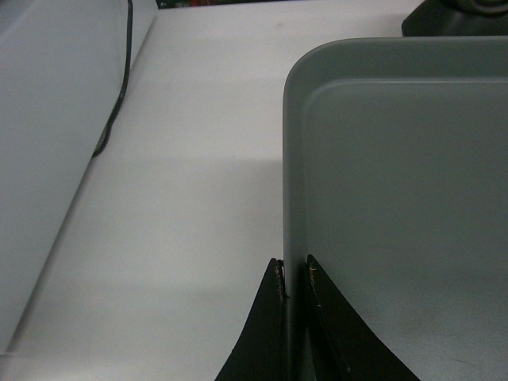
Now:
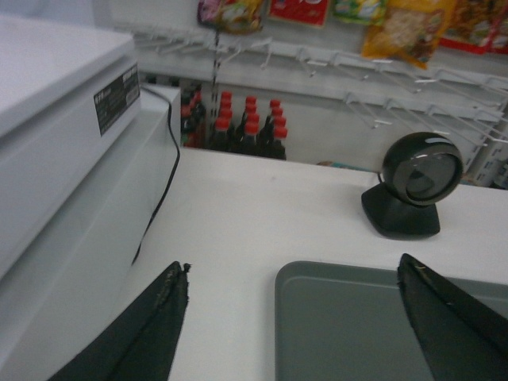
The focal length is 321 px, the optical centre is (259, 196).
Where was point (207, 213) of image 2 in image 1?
[190, 83]
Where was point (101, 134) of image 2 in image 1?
out of view
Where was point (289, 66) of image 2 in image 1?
out of view
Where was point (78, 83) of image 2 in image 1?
out of view
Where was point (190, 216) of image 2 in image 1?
[169, 90]
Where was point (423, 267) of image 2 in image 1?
on the gripper
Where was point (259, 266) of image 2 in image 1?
[253, 137]
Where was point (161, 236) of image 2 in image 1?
[133, 119]
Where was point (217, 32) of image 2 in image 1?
out of view
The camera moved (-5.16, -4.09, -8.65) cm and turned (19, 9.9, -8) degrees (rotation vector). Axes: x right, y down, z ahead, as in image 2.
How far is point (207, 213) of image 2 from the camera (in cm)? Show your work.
In image 1: (190, 83)
Lens distortion: small
With the camera's turn undone = (190, 83) rotated by (-19, -9.9, 8) degrees = (145, 179)
Parallax in x = 145 − 207 = -62 px
Pixels from centre = 145 − 259 = -114 px
Depth = (focal length × move right − pixels from centre × move ahead) / parallax = (321 × (-5.16) − (-114) × (-8.65)) / (-62) = (-1656.36 − 986.1) / (-62) = -2642.46 / (-62) = 42.6 cm
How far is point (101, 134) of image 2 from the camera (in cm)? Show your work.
In image 1: out of view, so can't triangulate
Depth ≈ 24.9 cm
